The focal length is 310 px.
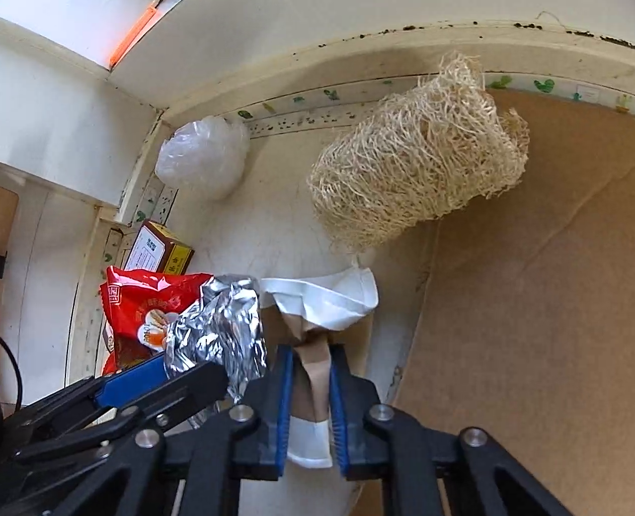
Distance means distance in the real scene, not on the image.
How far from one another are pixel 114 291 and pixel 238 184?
0.372ft

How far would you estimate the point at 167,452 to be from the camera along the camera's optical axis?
2.31 inches

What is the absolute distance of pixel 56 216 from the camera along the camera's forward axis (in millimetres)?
249

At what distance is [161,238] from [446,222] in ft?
0.630

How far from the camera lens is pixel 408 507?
0.044 m

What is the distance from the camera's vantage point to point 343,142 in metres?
0.108

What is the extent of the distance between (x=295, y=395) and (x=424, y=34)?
0.555 ft

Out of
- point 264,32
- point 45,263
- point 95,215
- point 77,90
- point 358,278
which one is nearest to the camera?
point 358,278

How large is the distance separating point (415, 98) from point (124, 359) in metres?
0.213

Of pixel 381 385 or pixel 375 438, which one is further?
pixel 381 385

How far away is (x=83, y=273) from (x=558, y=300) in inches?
16.06

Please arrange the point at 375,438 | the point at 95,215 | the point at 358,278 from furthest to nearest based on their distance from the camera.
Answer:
the point at 95,215, the point at 358,278, the point at 375,438

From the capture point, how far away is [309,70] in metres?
0.158

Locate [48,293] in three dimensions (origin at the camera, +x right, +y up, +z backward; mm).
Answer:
(-306, -36, -250)

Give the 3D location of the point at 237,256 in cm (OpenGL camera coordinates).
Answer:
(-5.2, 0.1, -19.5)

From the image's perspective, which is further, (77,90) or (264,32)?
(77,90)

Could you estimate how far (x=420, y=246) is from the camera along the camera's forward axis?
133mm

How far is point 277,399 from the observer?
8.3 centimetres

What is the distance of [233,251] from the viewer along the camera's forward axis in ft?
0.651

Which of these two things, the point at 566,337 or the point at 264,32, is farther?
the point at 264,32

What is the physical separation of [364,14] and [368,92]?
51mm

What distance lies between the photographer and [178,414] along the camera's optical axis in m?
0.102

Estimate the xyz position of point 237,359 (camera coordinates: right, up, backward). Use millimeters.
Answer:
(-36, -45, -130)
